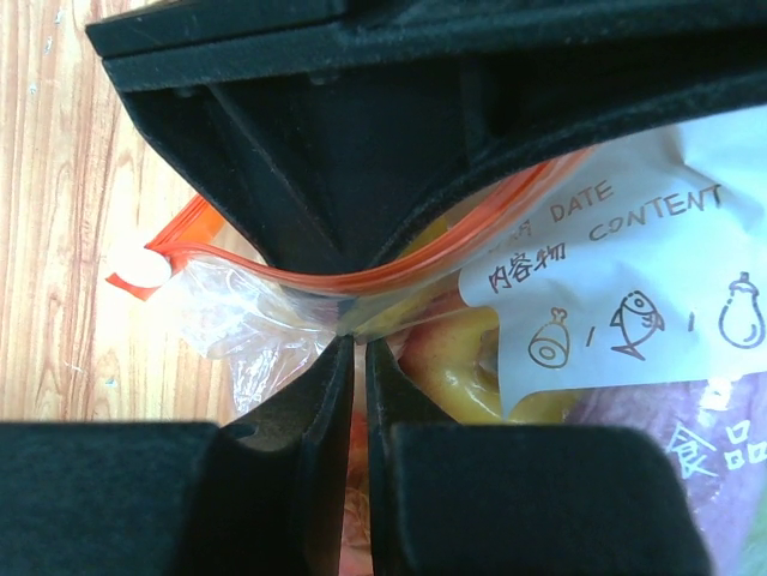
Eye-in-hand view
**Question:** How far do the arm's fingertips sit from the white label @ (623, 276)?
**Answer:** Estimated at 85mm.

